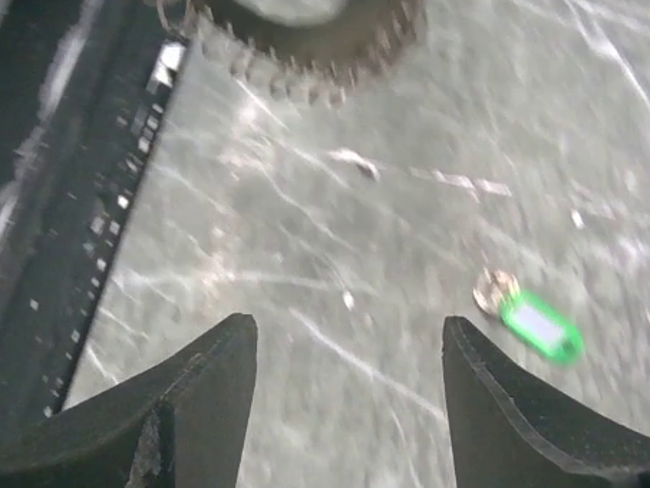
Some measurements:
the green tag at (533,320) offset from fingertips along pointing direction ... 4.4 inches
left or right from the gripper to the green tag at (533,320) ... right
